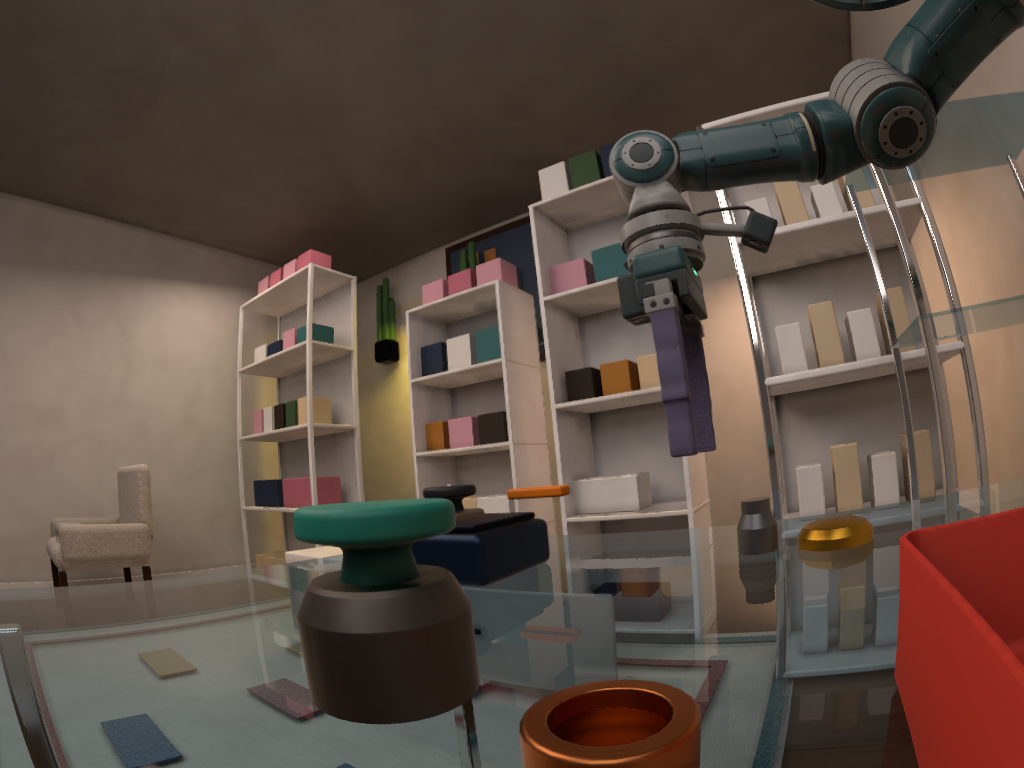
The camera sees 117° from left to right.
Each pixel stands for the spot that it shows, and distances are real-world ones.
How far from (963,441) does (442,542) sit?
9.717ft

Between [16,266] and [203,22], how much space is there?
8.090 ft

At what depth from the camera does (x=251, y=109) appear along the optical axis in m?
2.42

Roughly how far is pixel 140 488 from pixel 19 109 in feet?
8.31

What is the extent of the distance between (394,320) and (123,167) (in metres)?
2.89

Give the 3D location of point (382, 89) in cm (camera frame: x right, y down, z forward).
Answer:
(-75.6, -171.9, 250.7)

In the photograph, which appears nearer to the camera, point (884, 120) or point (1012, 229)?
point (884, 120)

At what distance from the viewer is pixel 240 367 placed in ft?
12.73

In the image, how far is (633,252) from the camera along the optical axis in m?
0.37

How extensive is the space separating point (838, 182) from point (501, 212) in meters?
3.08

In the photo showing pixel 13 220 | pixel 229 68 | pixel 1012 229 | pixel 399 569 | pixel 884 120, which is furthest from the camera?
pixel 13 220

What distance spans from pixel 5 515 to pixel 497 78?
438.3cm

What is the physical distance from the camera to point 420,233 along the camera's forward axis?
4397 millimetres

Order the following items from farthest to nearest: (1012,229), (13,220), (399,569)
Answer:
1. (13,220)
2. (1012,229)
3. (399,569)

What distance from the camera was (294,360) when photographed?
3.69 meters

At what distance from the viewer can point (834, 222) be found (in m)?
1.30

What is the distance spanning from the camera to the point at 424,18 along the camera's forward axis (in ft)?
6.63

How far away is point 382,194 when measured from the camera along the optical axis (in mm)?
3661

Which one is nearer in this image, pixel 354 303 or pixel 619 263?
pixel 619 263

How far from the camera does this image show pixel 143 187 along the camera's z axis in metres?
2.84

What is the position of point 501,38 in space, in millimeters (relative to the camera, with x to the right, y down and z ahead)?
(-56, -1834, 2219)

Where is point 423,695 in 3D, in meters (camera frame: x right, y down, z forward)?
(-0.033, 0.116, 0.160)

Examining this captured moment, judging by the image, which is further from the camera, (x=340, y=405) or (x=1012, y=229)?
(x=340, y=405)
